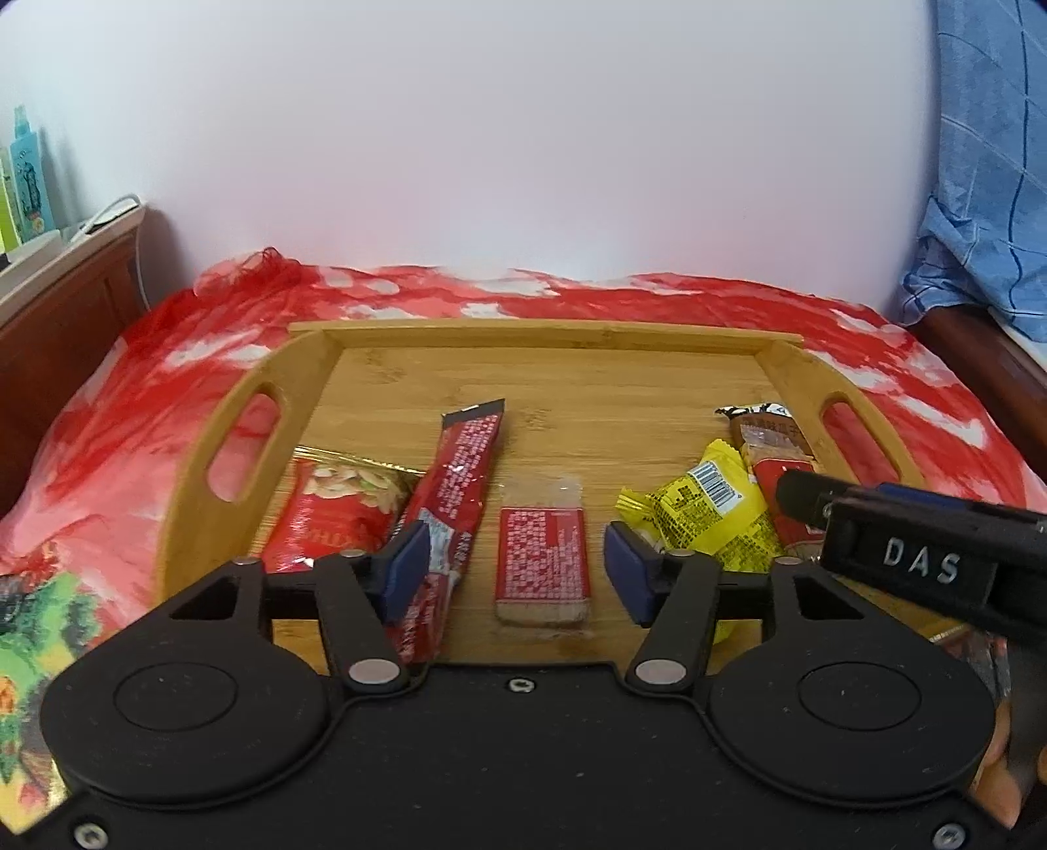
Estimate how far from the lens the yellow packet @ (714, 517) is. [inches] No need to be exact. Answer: The depth is 8 in.
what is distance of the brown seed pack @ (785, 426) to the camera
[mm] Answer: Depth: 239 mm.
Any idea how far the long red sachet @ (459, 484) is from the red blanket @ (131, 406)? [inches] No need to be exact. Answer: About 12 in apart.
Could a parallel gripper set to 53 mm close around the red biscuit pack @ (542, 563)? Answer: yes
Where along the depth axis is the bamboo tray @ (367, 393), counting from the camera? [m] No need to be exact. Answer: About 0.29 m from the camera.
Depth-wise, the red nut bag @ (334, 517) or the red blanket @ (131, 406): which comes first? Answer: It looks like the red nut bag is nearer.
